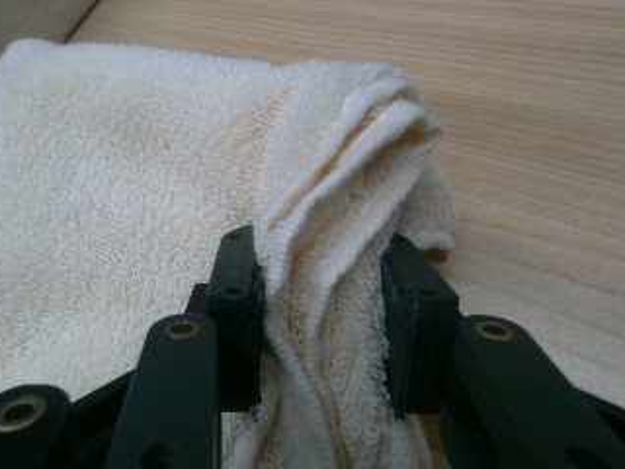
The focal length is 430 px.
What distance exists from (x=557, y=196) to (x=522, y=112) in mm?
30

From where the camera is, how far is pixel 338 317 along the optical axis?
85 millimetres

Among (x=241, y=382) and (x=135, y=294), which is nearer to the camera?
(x=241, y=382)

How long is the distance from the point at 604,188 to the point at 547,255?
23mm

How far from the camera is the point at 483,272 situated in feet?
0.38

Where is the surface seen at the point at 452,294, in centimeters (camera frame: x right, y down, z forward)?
(2.3, 1.0, 7.3)

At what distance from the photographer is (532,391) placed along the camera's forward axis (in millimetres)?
57

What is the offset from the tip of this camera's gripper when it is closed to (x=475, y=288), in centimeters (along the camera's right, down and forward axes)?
(4.3, 0.8, 0.2)

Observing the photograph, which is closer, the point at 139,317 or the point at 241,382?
the point at 241,382

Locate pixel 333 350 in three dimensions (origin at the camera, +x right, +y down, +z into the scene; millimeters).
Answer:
(4, 23, 84)

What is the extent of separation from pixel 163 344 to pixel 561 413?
0.05 meters

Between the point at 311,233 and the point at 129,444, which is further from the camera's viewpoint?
the point at 311,233

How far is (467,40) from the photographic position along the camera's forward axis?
149 mm

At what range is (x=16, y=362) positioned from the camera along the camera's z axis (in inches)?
4.14

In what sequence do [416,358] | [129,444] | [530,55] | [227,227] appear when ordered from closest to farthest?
[129,444] → [416,358] → [227,227] → [530,55]

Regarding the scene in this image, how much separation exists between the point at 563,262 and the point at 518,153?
0.03 metres

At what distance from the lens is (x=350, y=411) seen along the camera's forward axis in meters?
0.08

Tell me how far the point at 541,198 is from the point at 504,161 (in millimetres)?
15

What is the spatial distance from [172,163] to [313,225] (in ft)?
0.15

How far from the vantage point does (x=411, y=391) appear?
0.08 meters

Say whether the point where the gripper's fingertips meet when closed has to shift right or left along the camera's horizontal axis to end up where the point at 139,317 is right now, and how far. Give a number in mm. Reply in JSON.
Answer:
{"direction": "left", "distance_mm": 41}

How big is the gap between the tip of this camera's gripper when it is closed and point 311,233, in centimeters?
2.8

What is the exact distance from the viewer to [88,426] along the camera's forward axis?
2.36 inches

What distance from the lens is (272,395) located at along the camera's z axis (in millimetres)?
84

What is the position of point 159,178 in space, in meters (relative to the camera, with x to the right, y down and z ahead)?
(-0.041, -0.015, 0.110)

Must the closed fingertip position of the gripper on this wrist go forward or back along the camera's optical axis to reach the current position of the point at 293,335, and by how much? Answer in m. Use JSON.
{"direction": "back", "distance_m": 0.029}

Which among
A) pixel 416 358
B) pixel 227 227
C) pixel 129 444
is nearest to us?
pixel 129 444
